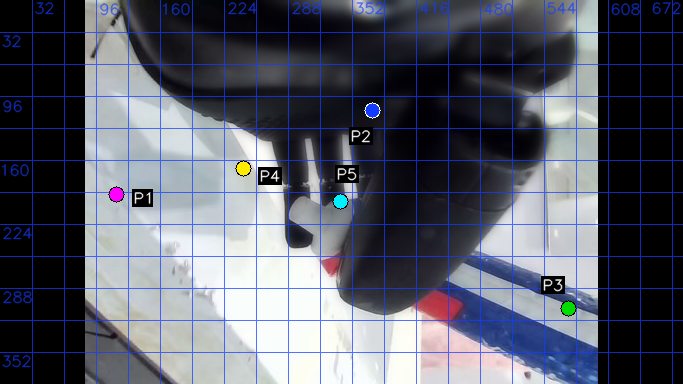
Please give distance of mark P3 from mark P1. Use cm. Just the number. 21.7
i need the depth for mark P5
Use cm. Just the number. 11.0
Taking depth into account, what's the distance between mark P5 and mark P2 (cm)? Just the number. 4.7
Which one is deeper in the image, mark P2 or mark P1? mark P1
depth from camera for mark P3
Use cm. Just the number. 8.3
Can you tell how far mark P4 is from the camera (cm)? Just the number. 21.7
